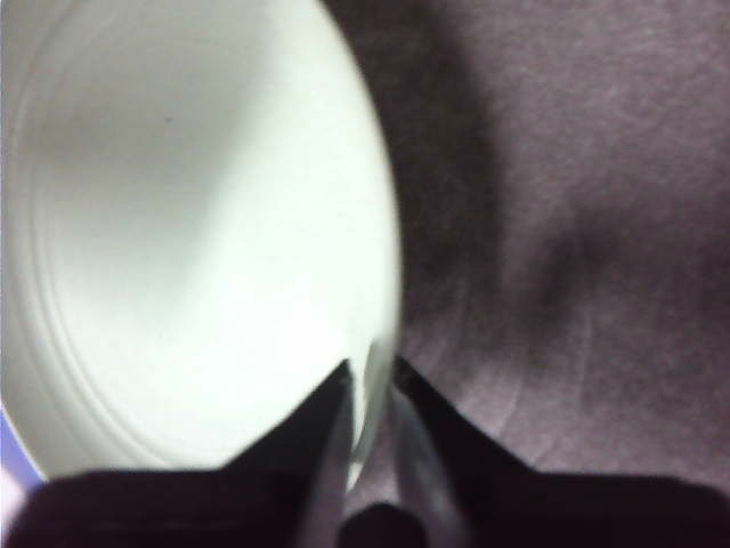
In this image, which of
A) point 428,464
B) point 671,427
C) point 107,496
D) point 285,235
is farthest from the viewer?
point 285,235

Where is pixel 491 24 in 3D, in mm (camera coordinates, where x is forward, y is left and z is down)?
(126, -28, -60)

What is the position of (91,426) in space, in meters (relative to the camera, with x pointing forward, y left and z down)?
(0.198, 0.108, 0.059)

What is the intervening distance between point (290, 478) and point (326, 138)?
0.103m

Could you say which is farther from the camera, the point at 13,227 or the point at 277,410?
the point at 13,227

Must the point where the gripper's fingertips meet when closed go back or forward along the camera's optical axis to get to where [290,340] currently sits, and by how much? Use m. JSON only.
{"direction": "forward", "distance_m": 0.026}

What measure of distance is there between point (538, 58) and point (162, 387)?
160mm

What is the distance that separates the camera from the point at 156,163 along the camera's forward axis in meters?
0.174

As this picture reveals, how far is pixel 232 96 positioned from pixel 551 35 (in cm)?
9.2

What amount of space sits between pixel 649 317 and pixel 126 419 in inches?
7.06

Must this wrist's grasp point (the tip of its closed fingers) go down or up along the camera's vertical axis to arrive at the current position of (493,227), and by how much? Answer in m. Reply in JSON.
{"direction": "up", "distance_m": 0.037}

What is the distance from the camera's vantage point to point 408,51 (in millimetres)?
135

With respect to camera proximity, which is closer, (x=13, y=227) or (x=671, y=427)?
(x=671, y=427)

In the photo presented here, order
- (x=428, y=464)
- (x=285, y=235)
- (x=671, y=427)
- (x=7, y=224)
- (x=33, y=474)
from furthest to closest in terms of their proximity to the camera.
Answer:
1. (x=33, y=474)
2. (x=7, y=224)
3. (x=285, y=235)
4. (x=671, y=427)
5. (x=428, y=464)

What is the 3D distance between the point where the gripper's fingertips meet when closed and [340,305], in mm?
25

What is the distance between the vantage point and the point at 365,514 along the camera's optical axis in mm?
130

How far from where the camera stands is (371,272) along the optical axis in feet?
0.474

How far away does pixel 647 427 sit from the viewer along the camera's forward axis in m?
0.123

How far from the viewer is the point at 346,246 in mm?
147

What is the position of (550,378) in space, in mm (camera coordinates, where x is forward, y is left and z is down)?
(132, -45, 27)

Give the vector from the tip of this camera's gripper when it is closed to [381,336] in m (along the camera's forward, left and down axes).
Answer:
(0.011, -0.002, -0.008)

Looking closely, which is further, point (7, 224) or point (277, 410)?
point (7, 224)

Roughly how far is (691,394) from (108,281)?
0.187 metres

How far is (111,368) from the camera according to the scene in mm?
195

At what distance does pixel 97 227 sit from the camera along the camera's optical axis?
0.189m

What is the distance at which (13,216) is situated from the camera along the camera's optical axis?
19.7 cm
